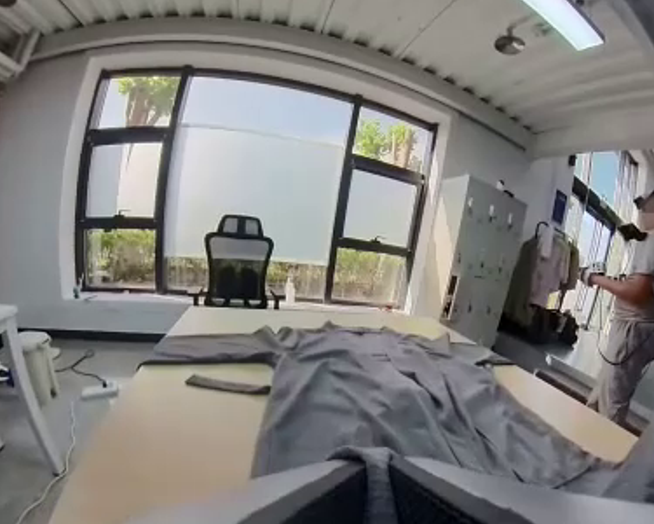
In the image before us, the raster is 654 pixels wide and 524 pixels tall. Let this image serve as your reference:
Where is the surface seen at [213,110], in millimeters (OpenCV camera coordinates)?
(-1126, -1512, 2527)

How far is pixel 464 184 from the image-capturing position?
2.280 m

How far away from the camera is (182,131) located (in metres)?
2.485

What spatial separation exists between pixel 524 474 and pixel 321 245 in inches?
105.78

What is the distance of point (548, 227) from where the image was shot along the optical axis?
2846 mm

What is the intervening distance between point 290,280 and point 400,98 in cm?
221.4

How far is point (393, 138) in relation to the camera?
2.909m

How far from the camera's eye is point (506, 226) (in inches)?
94.94

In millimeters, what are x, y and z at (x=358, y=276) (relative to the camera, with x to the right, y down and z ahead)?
(350, 161, 2994)

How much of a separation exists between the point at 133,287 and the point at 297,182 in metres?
1.961

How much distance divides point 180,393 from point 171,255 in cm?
253.0

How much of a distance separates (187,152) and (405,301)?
9.200ft

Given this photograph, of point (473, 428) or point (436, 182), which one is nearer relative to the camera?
point (473, 428)

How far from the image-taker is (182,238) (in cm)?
257.3

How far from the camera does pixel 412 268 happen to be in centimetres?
299.2

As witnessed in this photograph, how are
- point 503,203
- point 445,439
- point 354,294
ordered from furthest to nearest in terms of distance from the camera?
point 354,294 > point 503,203 > point 445,439

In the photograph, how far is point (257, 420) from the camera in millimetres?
353

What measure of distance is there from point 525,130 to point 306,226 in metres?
3.005

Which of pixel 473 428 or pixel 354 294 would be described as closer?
pixel 473 428

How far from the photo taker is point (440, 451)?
28.0cm

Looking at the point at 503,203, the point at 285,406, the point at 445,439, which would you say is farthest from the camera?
the point at 503,203

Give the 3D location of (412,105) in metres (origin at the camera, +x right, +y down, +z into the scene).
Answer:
(0.839, -1.713, 2.671)

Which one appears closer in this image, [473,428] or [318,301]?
[473,428]
